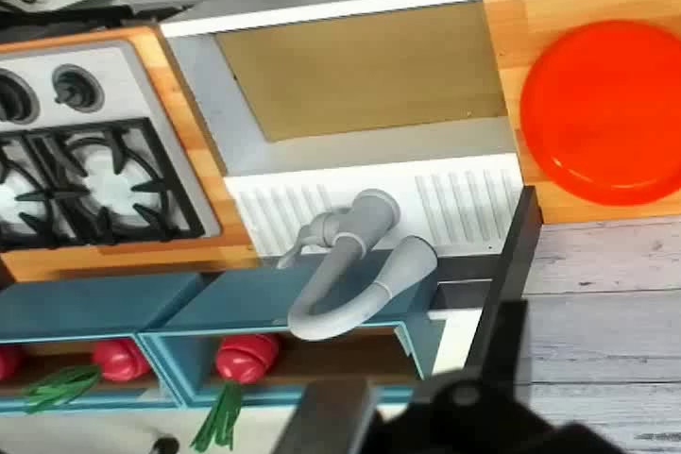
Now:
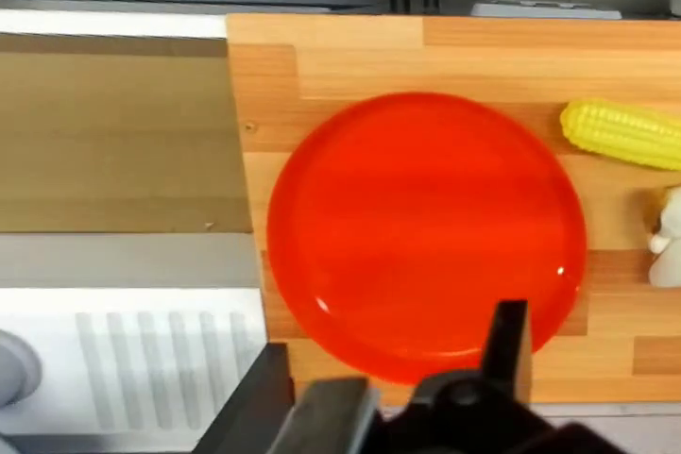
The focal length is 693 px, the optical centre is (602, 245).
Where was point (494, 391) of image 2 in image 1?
on the gripper
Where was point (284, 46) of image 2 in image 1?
[517, 0]
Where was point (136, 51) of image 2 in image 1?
[418, 5]
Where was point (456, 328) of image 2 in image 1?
[638, 168]
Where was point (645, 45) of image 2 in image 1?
out of view
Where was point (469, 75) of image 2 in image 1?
[634, 1]
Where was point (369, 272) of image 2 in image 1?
[581, 137]
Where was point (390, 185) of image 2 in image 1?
[589, 80]
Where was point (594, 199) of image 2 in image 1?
out of view
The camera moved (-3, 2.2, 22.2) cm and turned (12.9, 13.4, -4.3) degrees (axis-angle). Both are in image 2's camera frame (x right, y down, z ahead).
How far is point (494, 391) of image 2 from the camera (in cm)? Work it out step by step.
Match in image 1: it moves with the camera, so can't triangulate
Estimated depth ≈ 11.5 cm
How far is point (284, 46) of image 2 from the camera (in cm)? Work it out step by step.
Match in image 1: (517, 0)
Lens distortion: small
Without the rotation = (517, 0) rotated by (-12.9, -13.4, 4.3) degrees = (367, 146)
Shift in y = 146 − 46 = 100 px
Pixels from centre = 146 − 245 = -99 px
Depth = (focal length × move down − pixels from centre × move ahead) ÷ shift = (693 × 2.2 − (-99) × 22.2) ÷ 100 = (1524.6 − (-2197.8)) ÷ 100 = 3722.4 ÷ 100 = 37.2 cm
